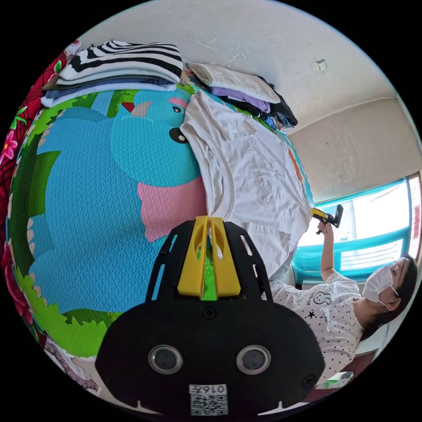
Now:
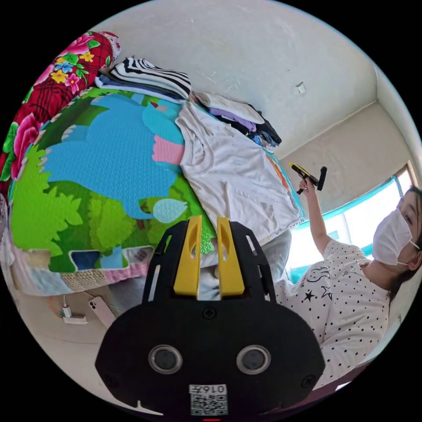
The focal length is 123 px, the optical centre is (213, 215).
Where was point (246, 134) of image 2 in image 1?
[258, 116]
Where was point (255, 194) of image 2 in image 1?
[271, 220]
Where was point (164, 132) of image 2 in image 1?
[151, 168]
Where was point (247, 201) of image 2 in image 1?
[263, 236]
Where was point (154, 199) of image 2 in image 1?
hidden
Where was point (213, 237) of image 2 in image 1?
hidden
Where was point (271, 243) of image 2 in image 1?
hidden
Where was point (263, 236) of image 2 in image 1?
[274, 268]
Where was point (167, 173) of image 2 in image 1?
hidden
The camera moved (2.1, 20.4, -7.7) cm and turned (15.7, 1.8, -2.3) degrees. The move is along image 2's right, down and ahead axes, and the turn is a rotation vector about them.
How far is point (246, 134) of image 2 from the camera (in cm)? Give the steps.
Match in image 1: (258, 116)
Lens distortion: too large to triangulate
Depth by eye ≈ 80.7 cm
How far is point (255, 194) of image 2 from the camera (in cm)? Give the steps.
Match in image 1: (271, 220)
Lens distortion: too large to triangulate
Depth by eye ≈ 44.5 cm
